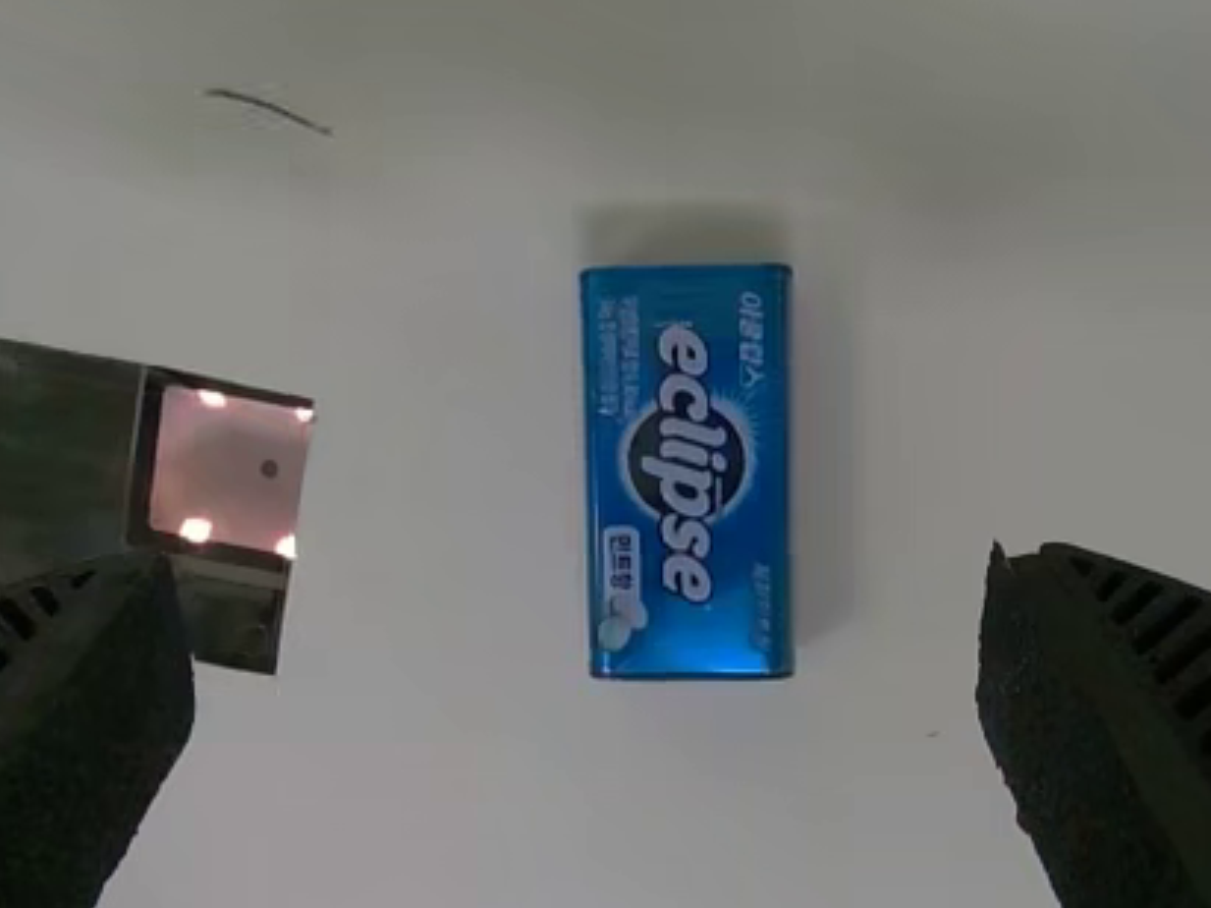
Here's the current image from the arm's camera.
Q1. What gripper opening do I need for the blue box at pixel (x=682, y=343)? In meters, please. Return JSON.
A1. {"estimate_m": 0.037}

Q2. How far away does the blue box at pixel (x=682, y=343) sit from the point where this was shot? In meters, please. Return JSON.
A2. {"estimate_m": 0.210}

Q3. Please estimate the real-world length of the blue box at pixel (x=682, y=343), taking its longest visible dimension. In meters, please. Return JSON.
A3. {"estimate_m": 0.075}

